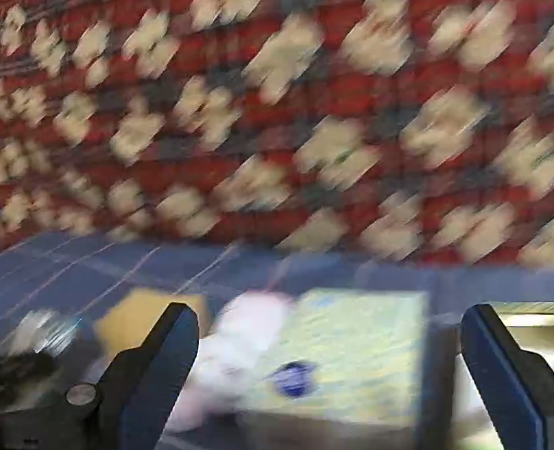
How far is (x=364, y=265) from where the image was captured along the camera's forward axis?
1.523 ft

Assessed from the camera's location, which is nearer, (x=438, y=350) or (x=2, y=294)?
(x=438, y=350)

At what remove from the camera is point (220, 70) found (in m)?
0.411

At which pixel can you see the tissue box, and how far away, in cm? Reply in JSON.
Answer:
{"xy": [358, 356], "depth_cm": 24.8}

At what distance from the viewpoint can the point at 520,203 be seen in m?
0.377

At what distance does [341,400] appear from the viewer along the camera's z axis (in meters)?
0.215

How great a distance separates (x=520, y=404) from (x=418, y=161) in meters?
0.348

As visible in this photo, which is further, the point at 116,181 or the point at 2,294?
the point at 116,181

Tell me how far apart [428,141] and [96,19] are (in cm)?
41.2

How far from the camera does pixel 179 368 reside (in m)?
0.102

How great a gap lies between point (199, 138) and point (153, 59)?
105 mm

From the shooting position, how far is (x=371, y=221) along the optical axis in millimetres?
435

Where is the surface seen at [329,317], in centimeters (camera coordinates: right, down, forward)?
(3.6, 6.6, 29.2)

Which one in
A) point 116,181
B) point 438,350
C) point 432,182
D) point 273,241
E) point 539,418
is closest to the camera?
point 539,418

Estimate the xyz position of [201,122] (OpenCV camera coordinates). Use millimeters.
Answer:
(-83, -109, 443)

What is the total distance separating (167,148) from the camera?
0.473 metres

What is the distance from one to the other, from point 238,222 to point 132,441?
1.369 ft

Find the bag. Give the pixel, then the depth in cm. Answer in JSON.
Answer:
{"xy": [35, 335], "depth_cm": 26.0}

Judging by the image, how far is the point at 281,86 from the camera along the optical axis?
15.71 inches
